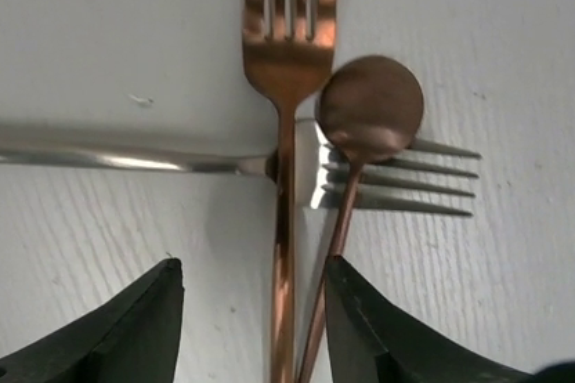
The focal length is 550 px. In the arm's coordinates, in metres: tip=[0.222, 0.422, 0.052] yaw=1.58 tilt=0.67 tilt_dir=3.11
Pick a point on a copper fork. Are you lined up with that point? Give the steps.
Copper fork: at (289, 60)
Going straight down, the gripper lands at: (253, 244)
Offset right in the image ~ 0.012 m
Offset up in the image ~ 0.056 m
Image right, in the arm's axes = (cos(yaw), sin(yaw)) = (cos(1.58), sin(1.58)) = (-0.009, 1.000)
Image up, in the arm's axes = (-sin(yaw), cos(yaw)) = (-1.000, -0.009)
Move = offset right * image right + offset up * image up = 0.012 * (-0.009, 1.000) + 0.056 * (-1.000, -0.009) = (-0.056, 0.011) m
New position = tip + move = (0.222, 0.422) + (-0.056, 0.011) = (0.166, 0.433) m
Length of the move = sqrt((-0.056)**2 + 0.011**2) = 0.057 m
Lined up (within 0.02 m)? 0.057 >= 0.02, so no
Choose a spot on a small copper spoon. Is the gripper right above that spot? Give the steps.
Small copper spoon: at (372, 98)
Going straight down, the gripper lands at: (253, 244)
Offset right in the image ~ 0.035 m
Offset up in the image ~ 0.045 m
Image right, in the arm's axes = (cos(yaw), sin(yaw)) = (cos(1.58), sin(1.58)) = (-0.009, 1.000)
Image up, in the arm's axes = (-sin(yaw), cos(yaw)) = (-1.000, -0.009)
Move = offset right * image right + offset up * image up = 0.035 * (-0.009, 1.000) + 0.045 * (-1.000, -0.009) = (-0.045, 0.035) m
New position = tip + move = (0.222, 0.422) + (-0.045, 0.035) = (0.177, 0.457) m
Length of the move = sqrt((-0.045)**2 + 0.035**2) = 0.057 m
Lined up (within 0.02 m)? 0.057 >= 0.02, so no
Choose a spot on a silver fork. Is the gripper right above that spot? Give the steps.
Silver fork: at (387, 188)
Going straight down, the gripper lands at: (253, 244)
Offset right in the image ~ 0.041 m
Offset up in the image ~ 0.018 m
Image right, in the arm's axes = (cos(yaw), sin(yaw)) = (cos(1.58), sin(1.58)) = (-0.009, 1.000)
Image up, in the arm's axes = (-sin(yaw), cos(yaw)) = (-1.000, -0.009)
Move = offset right * image right + offset up * image up = 0.041 * (-0.009, 1.000) + 0.018 * (-1.000, -0.009) = (-0.018, 0.041) m
New position = tip + move = (0.222, 0.422) + (-0.018, 0.041) = (0.204, 0.463) m
Length of the move = sqrt((-0.018)**2 + 0.041**2) = 0.045 m
Lined up (within 0.02 m)? 0.045 >= 0.02, so no
